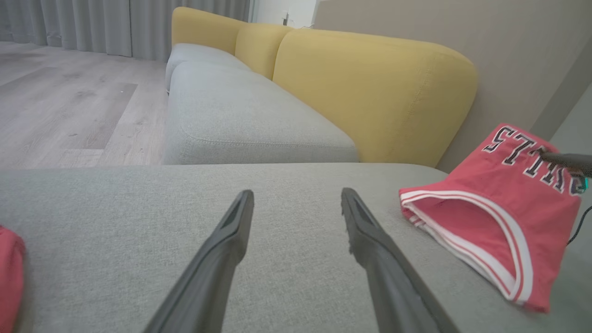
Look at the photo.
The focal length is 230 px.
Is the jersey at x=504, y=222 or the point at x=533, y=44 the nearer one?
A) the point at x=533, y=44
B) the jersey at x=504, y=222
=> B
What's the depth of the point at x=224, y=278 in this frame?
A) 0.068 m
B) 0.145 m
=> A
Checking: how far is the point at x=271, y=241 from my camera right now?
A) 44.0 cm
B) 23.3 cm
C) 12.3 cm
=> B
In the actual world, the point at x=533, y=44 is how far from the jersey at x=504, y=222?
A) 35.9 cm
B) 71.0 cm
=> B
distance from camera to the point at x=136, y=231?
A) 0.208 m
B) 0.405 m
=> A
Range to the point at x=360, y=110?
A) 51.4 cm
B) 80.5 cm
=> B
